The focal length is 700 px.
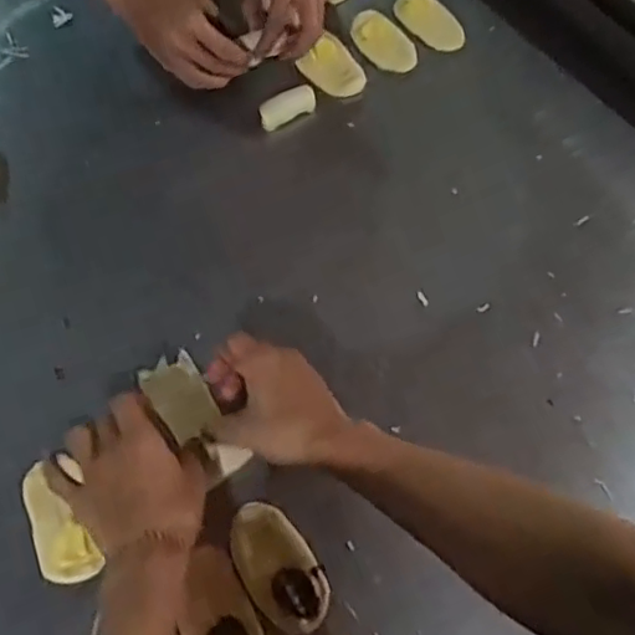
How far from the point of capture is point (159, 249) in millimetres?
669

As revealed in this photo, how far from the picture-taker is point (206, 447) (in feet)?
1.91

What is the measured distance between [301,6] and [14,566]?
0.56 meters

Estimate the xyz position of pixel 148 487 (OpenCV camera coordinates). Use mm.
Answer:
(-119, 118, 501)

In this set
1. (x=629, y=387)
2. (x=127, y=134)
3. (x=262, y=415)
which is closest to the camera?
(x=262, y=415)

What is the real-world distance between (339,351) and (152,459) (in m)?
0.21

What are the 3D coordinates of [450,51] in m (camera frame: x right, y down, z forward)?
(0.149, -0.300, 0.771)

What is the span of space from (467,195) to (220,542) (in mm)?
401

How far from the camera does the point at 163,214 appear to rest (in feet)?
2.25

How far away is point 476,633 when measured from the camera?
1.822 feet

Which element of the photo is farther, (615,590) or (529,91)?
(529,91)

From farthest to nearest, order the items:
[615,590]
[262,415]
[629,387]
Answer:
1. [629,387]
2. [262,415]
3. [615,590]

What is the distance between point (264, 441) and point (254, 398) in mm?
34

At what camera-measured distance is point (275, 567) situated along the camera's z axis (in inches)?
21.90

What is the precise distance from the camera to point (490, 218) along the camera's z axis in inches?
27.52

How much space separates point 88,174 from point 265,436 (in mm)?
342

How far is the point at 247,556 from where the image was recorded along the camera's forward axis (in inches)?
22.05

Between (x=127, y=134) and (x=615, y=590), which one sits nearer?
(x=615, y=590)

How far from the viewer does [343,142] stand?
724 millimetres

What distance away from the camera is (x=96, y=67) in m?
0.75

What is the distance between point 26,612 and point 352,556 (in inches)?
9.82

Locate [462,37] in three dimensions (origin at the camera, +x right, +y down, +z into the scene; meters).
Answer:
(0.163, -0.316, 0.771)

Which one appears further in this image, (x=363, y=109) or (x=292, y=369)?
(x=363, y=109)
